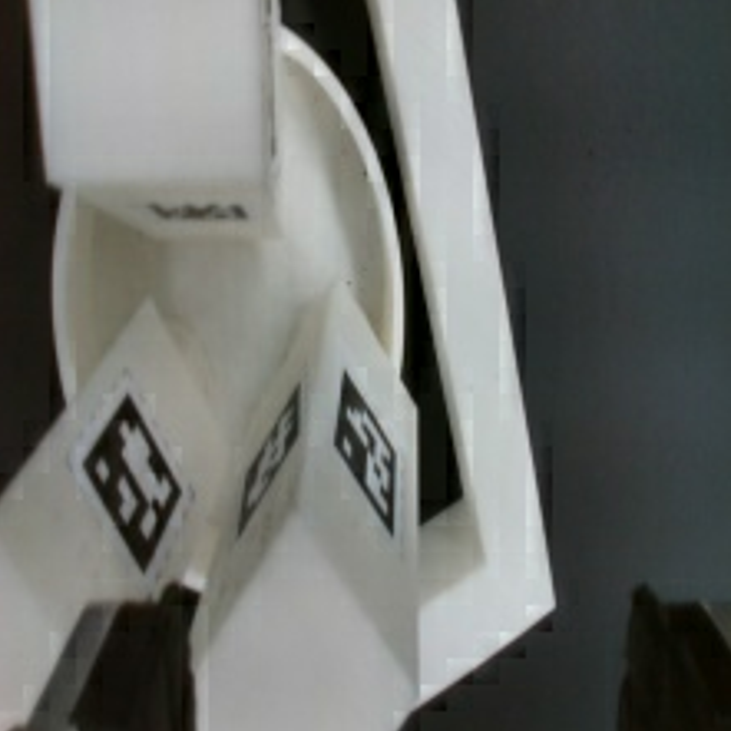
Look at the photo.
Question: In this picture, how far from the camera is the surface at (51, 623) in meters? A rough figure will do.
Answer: Looking through the camera, the surface at (51, 623) is about 0.10 m away.

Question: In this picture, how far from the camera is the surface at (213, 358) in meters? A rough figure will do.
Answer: Looking through the camera, the surface at (213, 358) is about 0.17 m away.

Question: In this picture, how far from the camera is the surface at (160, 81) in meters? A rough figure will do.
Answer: Looking through the camera, the surface at (160, 81) is about 0.08 m away.

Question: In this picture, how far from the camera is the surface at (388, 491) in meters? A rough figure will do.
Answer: Looking through the camera, the surface at (388, 491) is about 0.13 m away.

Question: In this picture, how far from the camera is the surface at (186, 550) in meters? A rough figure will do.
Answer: Looking through the camera, the surface at (186, 550) is about 0.13 m away.

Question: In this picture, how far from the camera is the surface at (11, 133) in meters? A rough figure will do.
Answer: Looking through the camera, the surface at (11, 133) is about 0.17 m away.

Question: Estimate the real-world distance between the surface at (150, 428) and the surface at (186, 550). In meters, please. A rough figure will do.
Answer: The Euclidean distance from the surface at (150, 428) to the surface at (186, 550) measures 0.02 m.

